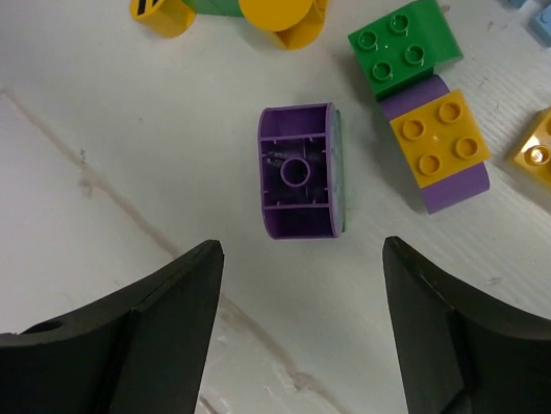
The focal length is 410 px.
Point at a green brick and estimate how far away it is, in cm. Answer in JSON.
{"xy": [405, 45], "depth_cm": 18.9}
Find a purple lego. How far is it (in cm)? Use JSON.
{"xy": [299, 136], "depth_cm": 17.7}
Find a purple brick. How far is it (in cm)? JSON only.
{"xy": [468, 183], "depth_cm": 18.6}
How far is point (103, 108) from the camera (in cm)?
25.2
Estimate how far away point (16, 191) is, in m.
0.264
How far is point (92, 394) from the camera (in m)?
0.064
